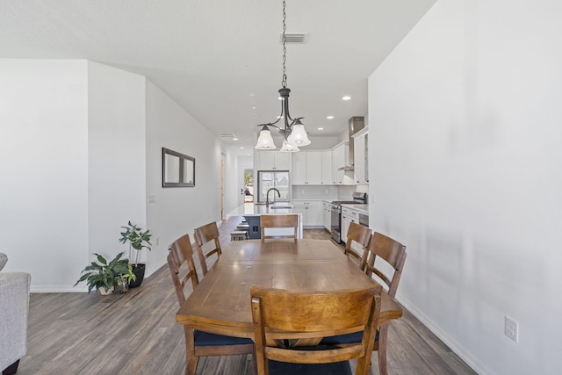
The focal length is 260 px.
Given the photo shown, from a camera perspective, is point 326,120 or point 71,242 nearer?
point 71,242

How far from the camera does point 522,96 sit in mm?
1414

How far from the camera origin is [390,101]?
117 inches

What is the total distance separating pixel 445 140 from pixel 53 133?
13.8 feet

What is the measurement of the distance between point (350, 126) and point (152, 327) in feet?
16.4

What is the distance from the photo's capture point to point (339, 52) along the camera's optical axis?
2879 millimetres

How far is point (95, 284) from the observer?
2926 mm

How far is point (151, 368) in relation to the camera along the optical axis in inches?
70.8

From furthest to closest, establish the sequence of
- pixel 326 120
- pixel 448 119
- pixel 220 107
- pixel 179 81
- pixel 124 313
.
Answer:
pixel 326 120
pixel 220 107
pixel 179 81
pixel 124 313
pixel 448 119

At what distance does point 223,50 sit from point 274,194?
499cm

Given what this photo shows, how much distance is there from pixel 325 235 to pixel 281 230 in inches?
102

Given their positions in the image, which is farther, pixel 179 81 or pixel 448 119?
pixel 179 81

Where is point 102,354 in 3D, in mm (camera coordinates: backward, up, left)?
(-1961, -1267, 1357)

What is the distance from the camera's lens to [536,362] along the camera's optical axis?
1.36 meters

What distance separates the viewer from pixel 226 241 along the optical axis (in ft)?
19.3

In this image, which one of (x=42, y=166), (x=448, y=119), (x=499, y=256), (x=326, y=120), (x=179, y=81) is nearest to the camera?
(x=499, y=256)

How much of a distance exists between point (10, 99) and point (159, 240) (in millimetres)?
2466

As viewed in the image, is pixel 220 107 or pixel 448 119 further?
pixel 220 107

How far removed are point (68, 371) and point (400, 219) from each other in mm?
3040

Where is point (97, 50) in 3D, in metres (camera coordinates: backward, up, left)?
(-2.87, 1.52, 2.04)

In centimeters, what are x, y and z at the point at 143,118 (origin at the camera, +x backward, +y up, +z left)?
(-350, 93, 186)

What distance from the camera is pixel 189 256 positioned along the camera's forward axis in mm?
1570

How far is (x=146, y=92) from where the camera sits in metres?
3.54
